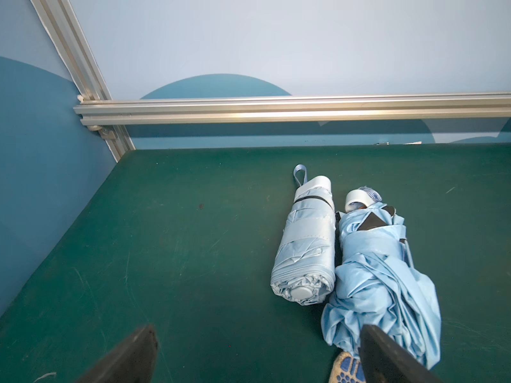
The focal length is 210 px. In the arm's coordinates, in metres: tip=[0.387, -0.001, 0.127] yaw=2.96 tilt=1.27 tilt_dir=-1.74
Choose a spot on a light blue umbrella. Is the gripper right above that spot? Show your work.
Light blue umbrella: pixel (383, 294)
Going straight down, the gripper lands: below the image
Offset right in the image ≈ 0.094 m
Offset up in the image ≈ 0.041 m
Image right, in the arm's axes = (cos(yaw), sin(yaw)) = (cos(2.96), sin(2.96)) = (-0.984, 0.181)
Image up, in the arm's axes = (-sin(yaw), cos(yaw)) = (-0.181, -0.984)
Move = offset right × image right + offset up × image up = 0.094 × (-0.984, 0.181) + 0.041 × (-0.181, -0.984) = (-0.100, -0.023) m
Target = tip + move = (0.387, -0.001) + (-0.100, -0.023) = (0.287, -0.024) m
Distance to move = √((-0.100)² + (-0.023)²) = 0.103 m
Lined up (within 0.02 m)? 0.103 ≥ 0.02, so no
